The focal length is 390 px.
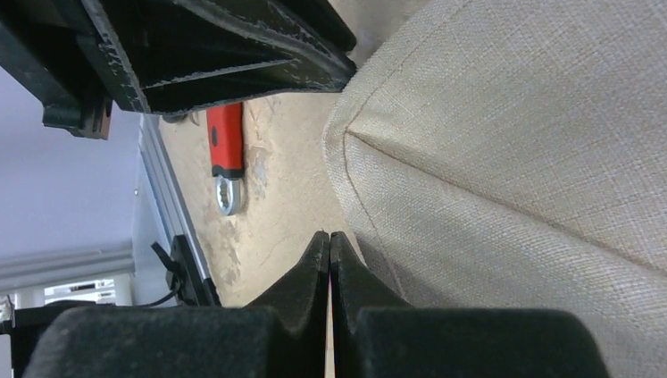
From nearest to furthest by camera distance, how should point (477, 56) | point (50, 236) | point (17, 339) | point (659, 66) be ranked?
point (659, 66) < point (477, 56) < point (17, 339) < point (50, 236)

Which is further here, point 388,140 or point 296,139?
point 296,139

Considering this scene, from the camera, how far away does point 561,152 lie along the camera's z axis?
10.5 centimetres

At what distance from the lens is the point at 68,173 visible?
51.9cm

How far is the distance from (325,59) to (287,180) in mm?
101

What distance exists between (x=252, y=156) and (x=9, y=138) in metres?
0.37

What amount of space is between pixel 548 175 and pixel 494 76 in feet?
0.11

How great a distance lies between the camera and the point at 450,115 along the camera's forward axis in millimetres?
130

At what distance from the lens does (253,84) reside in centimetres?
15.1

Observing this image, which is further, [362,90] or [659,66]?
[362,90]

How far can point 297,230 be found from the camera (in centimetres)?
22.3

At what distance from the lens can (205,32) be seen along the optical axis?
11.9 centimetres

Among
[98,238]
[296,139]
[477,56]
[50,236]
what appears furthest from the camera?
[98,238]

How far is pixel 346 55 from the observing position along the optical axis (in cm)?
14.9

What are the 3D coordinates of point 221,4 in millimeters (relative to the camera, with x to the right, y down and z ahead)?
(-28, -46, 97)

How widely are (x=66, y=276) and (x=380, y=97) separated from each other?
66.8 centimetres

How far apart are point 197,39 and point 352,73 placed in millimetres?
58

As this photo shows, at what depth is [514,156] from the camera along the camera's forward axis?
4.54 inches

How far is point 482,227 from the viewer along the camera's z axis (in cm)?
11.8

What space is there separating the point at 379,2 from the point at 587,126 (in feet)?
0.31

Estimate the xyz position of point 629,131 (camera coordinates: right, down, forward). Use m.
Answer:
(0.071, -0.014, 0.092)

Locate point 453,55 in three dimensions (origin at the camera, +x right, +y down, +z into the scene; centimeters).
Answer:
(3.8, -4.2, 12.3)

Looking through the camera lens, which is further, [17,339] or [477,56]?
[17,339]
